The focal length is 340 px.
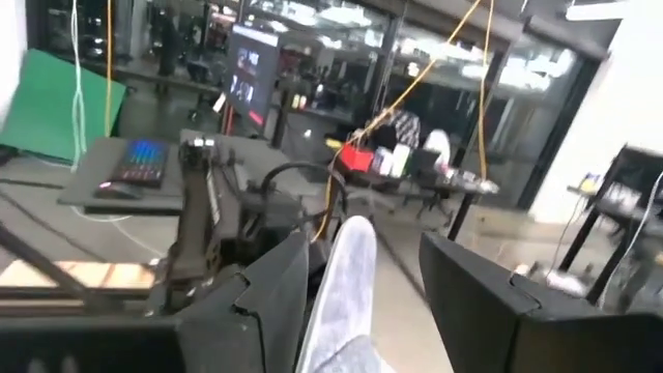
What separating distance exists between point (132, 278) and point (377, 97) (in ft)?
11.56

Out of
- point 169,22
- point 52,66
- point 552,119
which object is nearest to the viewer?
point 52,66

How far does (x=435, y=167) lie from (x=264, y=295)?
321.5 centimetres

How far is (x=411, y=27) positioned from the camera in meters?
3.74

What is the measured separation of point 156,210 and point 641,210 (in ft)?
12.19

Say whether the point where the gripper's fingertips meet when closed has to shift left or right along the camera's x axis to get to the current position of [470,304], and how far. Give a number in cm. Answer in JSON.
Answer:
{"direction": "right", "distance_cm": 1.9}

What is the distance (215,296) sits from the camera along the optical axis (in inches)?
2.55

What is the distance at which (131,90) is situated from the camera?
3.53 meters

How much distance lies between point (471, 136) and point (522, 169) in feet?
3.50

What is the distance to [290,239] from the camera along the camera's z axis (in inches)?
3.89

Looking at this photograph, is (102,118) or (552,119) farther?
(552,119)

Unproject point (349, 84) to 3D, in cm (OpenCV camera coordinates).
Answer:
(13.6, -119.1, 390.7)

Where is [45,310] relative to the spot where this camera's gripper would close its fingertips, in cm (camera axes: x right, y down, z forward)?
(-59.5, 22.9, 55.1)

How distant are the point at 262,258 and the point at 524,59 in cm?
494.5

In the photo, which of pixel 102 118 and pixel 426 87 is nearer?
pixel 102 118

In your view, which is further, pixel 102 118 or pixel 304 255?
pixel 102 118

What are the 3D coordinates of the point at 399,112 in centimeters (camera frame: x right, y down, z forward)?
(73.5, -88.6, 400.6)

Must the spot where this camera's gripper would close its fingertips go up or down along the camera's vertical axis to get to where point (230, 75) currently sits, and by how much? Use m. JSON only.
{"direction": "up", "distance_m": 0.491}

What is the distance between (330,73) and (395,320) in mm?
2753

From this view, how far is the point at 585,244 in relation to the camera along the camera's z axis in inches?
143.32

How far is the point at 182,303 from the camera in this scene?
73.0 centimetres

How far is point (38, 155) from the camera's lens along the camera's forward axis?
124.30 inches

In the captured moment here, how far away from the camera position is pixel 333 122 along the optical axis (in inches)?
159.80

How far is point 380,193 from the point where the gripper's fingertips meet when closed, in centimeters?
418.0

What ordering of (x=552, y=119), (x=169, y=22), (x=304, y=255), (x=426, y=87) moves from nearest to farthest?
(x=304, y=255)
(x=169, y=22)
(x=426, y=87)
(x=552, y=119)

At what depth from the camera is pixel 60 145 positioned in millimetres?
3048

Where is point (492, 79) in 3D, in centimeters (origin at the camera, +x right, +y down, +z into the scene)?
(193.0, -133.8, 415.2)
